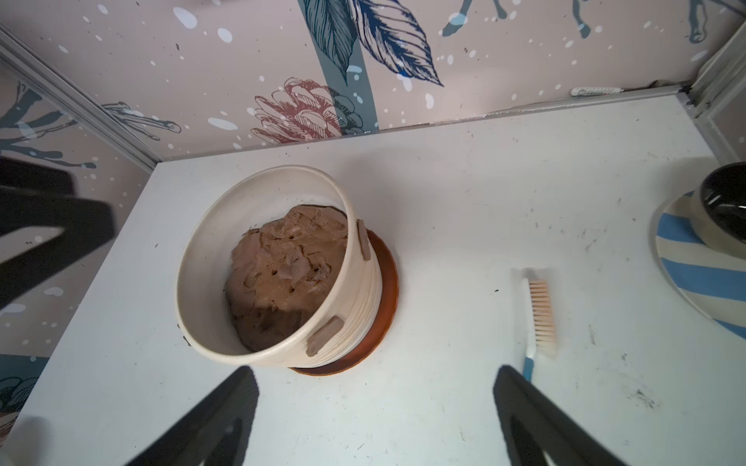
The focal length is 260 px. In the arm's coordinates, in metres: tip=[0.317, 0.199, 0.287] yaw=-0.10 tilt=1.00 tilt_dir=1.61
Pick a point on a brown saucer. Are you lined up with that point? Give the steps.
Brown saucer: pixel (351, 360)
Going straight down, the gripper lands at: (421, 388)
Offset right in the image: about -0.086 m
Offset up in the image: about 0.030 m
Image right, in the arm's axes = (cos(yaw), sin(yaw)) = (cos(-0.10), sin(-0.10)) = (0.995, -0.100)
Image up, in the arm's axes = (-sin(yaw), cos(yaw)) = (0.100, 0.995)
Move = offset right * image right + offset up * image up = -0.086 * (0.995, -0.100) + 0.030 * (0.100, 0.995) = (-0.083, 0.038) m
Target = tip + move = (0.317, 0.199) + (-0.083, 0.038) = (0.234, 0.237) m
Distance to move = sqrt((-0.083)^2 + 0.038^2) = 0.091 m
Lined up (within 0.02 m)? 0.091 >= 0.02, so no
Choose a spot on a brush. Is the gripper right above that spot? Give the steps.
Brush: pixel (540, 317)
Going straight down, the gripper lands at: (421, 388)
Offset right in the image: about 0.146 m
Offset up in the image: about 0.069 m
Image right, in the arm's axes = (cos(yaw), sin(yaw)) = (cos(-0.10), sin(-0.10)) = (0.995, -0.100)
Image up, in the arm's axes = (-sin(yaw), cos(yaw)) = (0.100, 0.995)
Move = offset right * image right + offset up * image up = 0.146 * (0.995, -0.100) + 0.069 * (0.100, 0.995) = (0.152, 0.054) m
Target = tip + move = (0.317, 0.199) + (0.152, 0.054) = (0.469, 0.253) m
Distance to move = sqrt(0.152^2 + 0.054^2) = 0.161 m
Lined up (within 0.02 m)? 0.161 >= 0.02, so no
